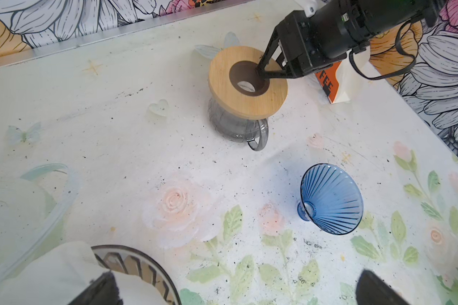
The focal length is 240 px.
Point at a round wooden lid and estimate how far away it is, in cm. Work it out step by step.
Pixel: (234, 63)
Edges: (219, 52), (271, 114)
Apparent size = sqrt((271 - 219)**2 + (114 - 52)**2) = 81 px
Actual size ~ 11.4 cm
Distance from the camera = focal length * actual size / apparent size = 240 * 11.4 / 81 = 33.8 cm
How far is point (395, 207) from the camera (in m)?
0.453
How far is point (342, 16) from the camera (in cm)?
26.3
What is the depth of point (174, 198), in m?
0.368
